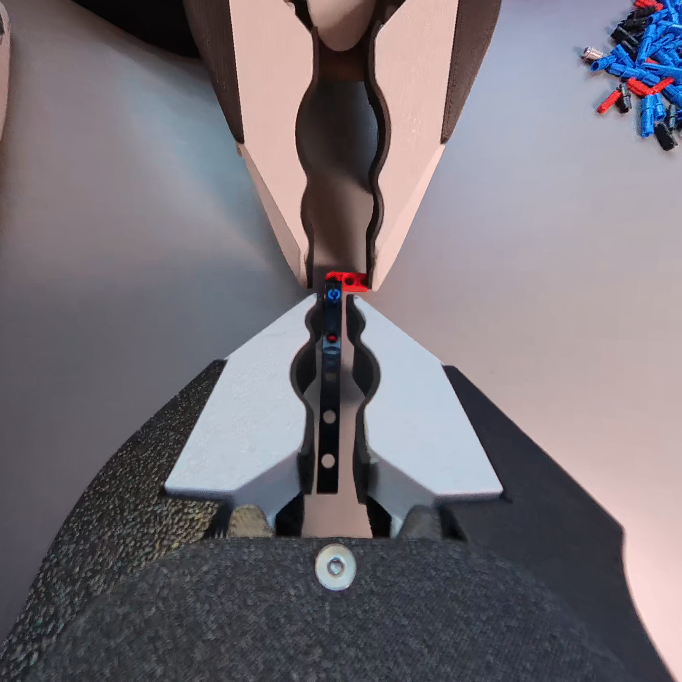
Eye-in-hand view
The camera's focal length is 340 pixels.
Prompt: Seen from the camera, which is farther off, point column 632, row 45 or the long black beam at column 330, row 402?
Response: Point column 632, row 45

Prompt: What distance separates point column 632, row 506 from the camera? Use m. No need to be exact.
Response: 0.17 meters

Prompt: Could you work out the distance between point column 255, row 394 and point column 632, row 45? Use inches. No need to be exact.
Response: 11 inches

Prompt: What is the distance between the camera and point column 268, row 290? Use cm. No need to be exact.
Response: 17 centimeters

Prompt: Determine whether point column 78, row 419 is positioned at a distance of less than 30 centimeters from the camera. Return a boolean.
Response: True

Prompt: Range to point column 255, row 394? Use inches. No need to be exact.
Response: 3 inches

